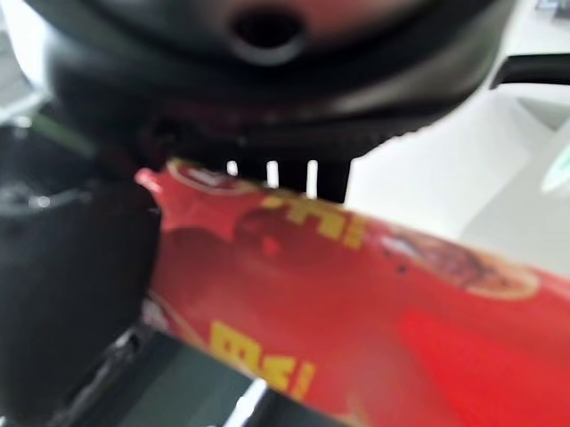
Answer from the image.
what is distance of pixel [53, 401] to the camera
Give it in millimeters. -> 60
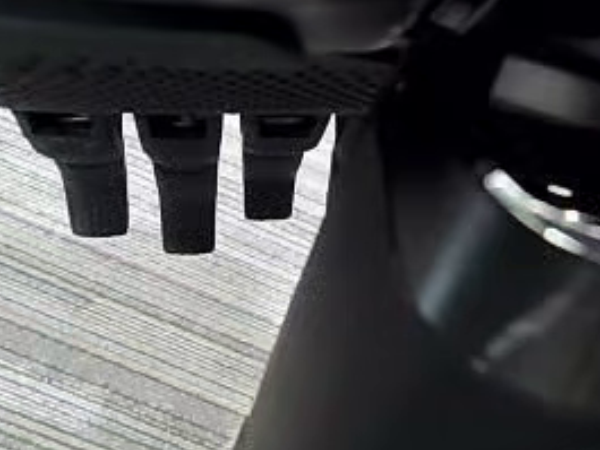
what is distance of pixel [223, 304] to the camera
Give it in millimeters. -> 560
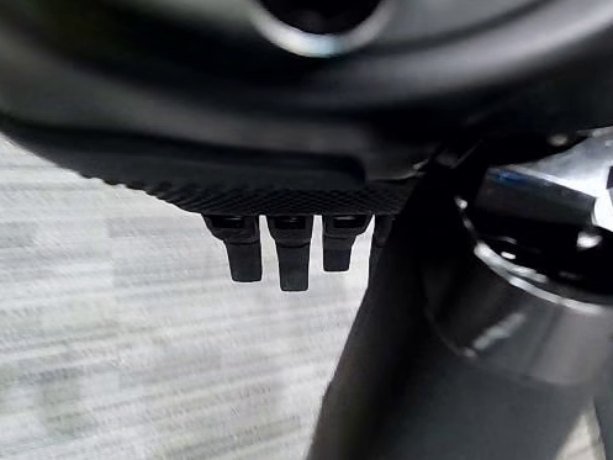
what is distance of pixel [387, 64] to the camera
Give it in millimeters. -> 51
